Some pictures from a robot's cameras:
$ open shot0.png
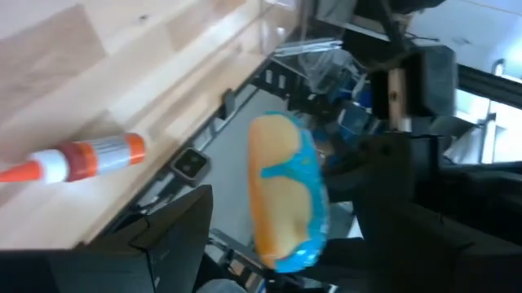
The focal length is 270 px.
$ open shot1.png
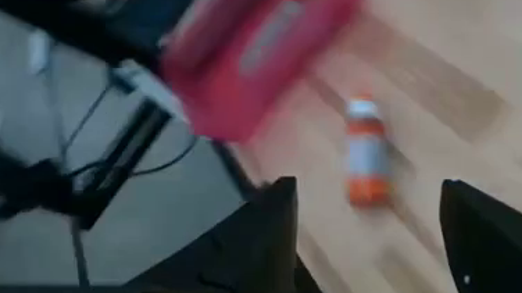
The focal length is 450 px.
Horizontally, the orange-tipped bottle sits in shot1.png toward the right.
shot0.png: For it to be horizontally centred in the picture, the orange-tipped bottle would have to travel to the right.
